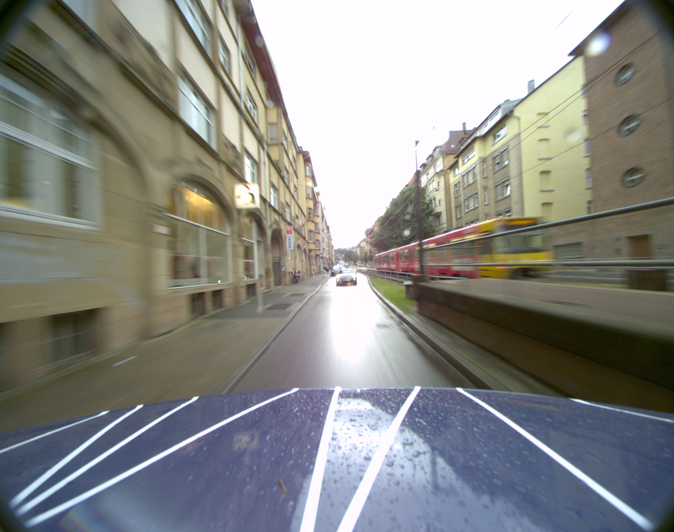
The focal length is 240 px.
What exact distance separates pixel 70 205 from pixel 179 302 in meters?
2.89

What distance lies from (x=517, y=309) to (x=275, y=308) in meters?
7.74

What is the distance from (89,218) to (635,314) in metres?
8.19

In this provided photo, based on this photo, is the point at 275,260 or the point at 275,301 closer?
the point at 275,301

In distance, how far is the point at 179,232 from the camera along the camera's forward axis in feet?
27.8

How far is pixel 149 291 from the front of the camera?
16.9ft

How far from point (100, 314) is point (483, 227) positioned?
1424cm

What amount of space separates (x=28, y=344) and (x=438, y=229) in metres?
47.8

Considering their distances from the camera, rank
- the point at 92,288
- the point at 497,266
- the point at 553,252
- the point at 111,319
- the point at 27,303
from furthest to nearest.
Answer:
the point at 497,266, the point at 553,252, the point at 111,319, the point at 92,288, the point at 27,303

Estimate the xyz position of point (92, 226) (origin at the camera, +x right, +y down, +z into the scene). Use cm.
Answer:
(-440, -75, 422)

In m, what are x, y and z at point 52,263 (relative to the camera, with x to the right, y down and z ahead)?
(-4.26, -0.07, 3.52)

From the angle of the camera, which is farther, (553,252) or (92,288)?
(553,252)

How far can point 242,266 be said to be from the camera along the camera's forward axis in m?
10.0

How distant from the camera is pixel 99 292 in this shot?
13.9ft

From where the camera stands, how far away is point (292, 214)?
869 inches

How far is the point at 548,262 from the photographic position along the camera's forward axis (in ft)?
32.8

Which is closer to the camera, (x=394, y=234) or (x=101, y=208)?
(x=101, y=208)

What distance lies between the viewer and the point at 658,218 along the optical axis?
13785mm

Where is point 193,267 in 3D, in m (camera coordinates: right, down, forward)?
(-5.30, -0.02, 8.65)

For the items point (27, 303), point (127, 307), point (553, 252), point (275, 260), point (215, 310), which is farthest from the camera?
point (275, 260)

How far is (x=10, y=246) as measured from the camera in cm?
309

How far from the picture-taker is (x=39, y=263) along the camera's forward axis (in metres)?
3.37

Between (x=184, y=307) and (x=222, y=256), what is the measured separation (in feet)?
11.2
